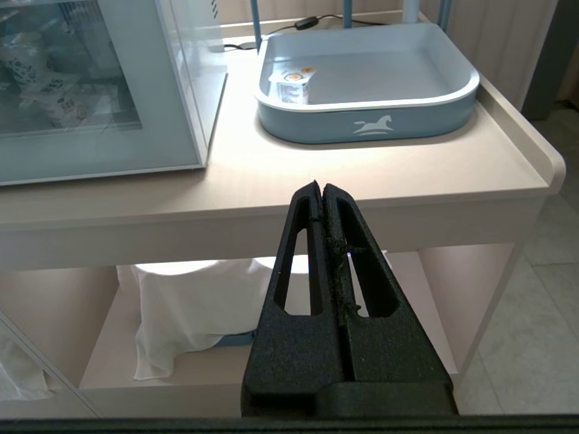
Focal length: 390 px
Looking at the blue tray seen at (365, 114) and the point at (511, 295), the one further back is the point at (511, 295).
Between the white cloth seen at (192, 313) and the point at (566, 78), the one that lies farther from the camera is the point at (566, 78).
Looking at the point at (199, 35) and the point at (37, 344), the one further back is the point at (37, 344).
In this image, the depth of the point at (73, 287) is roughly eighty-four centimetres.
